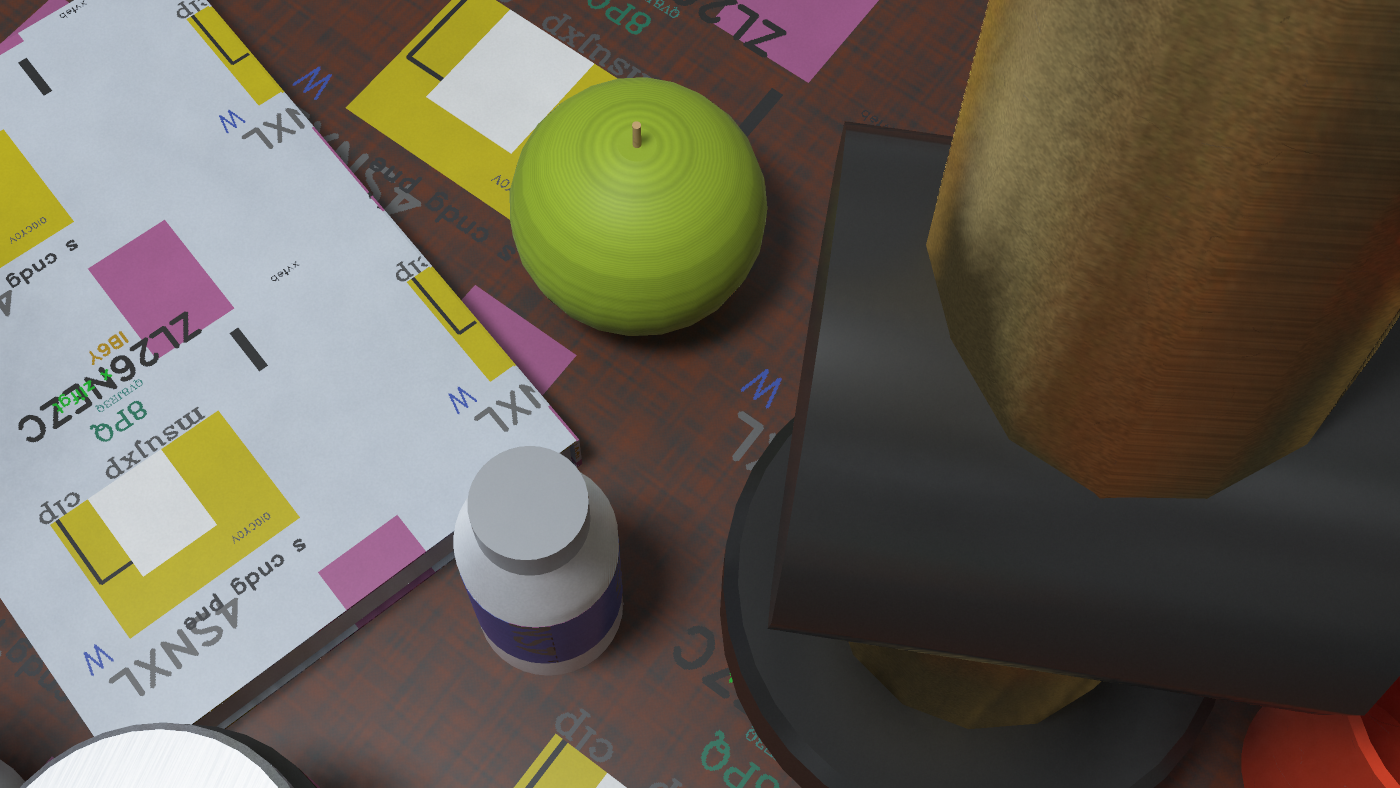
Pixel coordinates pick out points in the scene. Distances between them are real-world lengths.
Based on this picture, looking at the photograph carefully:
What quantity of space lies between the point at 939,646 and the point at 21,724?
28.8 centimetres

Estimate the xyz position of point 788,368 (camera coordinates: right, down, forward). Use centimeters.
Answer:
(2.8, -0.8, 51.9)

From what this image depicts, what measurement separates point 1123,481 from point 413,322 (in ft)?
0.883

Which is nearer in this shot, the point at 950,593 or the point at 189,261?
the point at 950,593

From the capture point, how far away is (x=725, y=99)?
0.558 meters

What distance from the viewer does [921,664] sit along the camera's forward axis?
0.404 meters

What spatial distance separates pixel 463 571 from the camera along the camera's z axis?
0.422 meters

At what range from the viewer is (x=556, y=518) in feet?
1.313

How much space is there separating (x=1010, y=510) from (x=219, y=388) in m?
0.279

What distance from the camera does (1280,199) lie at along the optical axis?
22.5 cm

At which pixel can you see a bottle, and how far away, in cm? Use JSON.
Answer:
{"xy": [540, 561], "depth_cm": 39.8}

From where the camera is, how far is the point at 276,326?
497 millimetres

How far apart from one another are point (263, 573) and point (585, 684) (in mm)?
99

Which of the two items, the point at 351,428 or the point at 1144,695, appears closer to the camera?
the point at 1144,695

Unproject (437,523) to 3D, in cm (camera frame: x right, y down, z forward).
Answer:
(-7.7, 3.8, 47.3)

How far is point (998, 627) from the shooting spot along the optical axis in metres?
0.314

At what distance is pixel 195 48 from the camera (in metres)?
0.536
